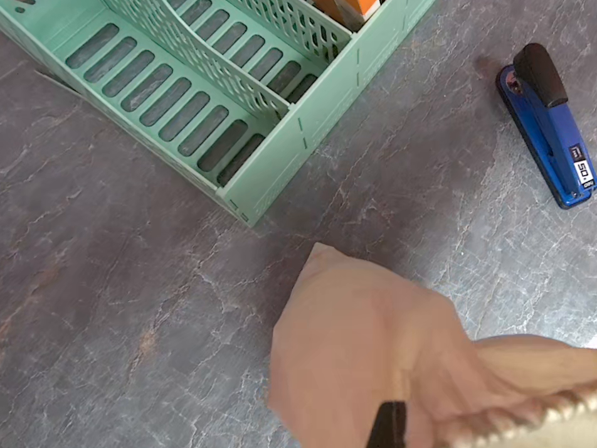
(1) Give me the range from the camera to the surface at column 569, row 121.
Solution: 34.5 centimeters
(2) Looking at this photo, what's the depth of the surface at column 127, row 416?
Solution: 38.9 centimeters
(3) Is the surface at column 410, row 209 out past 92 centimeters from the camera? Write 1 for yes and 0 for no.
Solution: 0
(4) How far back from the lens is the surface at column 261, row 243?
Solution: 40.7 centimeters
